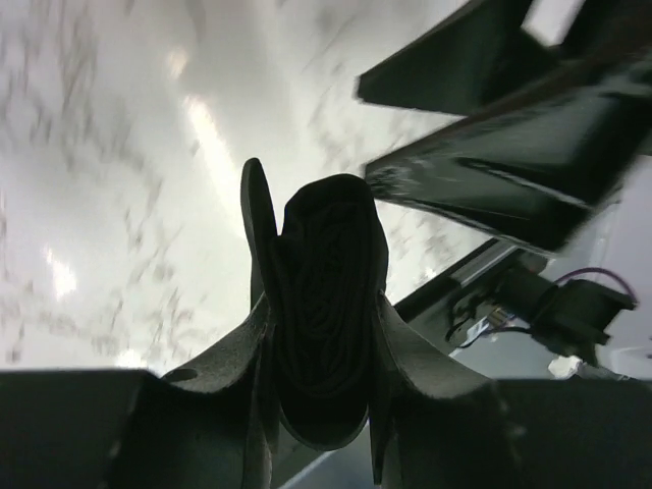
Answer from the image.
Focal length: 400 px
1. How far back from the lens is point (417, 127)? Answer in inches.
12.9 inches
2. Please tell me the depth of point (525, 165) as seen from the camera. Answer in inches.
5.5 inches
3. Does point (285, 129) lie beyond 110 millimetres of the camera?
yes
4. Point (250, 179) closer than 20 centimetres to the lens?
yes
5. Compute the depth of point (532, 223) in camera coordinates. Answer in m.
0.155 metres
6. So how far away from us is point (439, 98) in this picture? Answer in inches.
8.7 inches
